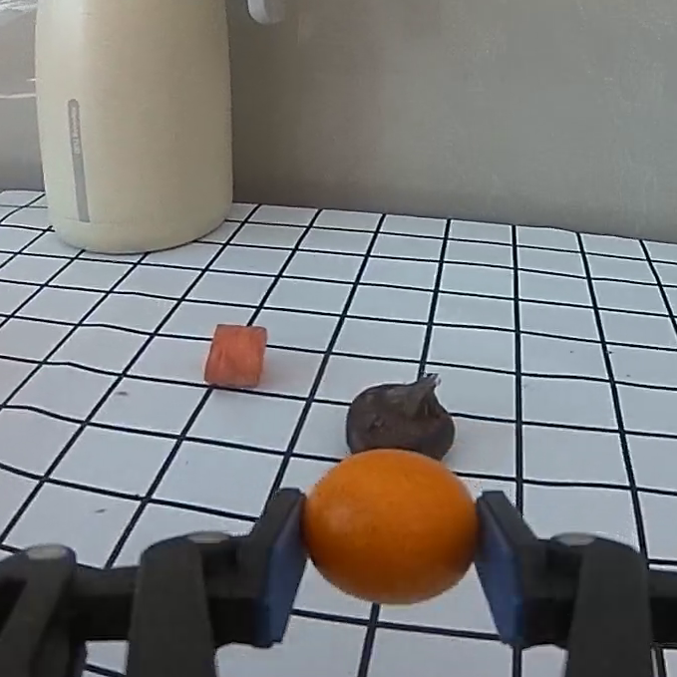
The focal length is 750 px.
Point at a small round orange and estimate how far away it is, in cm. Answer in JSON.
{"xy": [391, 524], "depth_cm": 12.8}
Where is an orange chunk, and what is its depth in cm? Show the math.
Pixel: (236, 353)
Endpoints: (231, 387), (239, 326)
Apparent span = √((239 - 231)² + (387 - 326)²) = 62 px
Actual span ≈ 2.8 cm
Distance = focal length · actual span / apparent span = 750 · 2.8 / 62 = 33.9 cm
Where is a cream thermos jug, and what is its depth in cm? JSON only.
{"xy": [131, 25], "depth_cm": 39.7}
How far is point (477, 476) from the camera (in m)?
0.298
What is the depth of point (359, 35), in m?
0.511
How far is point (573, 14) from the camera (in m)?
0.482
